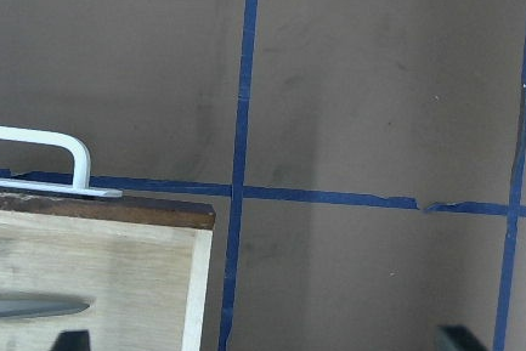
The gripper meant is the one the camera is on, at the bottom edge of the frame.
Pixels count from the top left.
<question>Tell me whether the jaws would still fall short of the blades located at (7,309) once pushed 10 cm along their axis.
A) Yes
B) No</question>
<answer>A) Yes</answer>
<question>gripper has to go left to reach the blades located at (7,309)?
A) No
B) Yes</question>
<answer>B) Yes</answer>
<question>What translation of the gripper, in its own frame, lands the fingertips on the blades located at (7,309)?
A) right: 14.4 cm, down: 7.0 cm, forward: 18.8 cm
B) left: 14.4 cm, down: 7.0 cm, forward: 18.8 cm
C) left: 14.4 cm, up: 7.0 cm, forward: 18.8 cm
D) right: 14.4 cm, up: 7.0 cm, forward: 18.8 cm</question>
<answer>B) left: 14.4 cm, down: 7.0 cm, forward: 18.8 cm</answer>
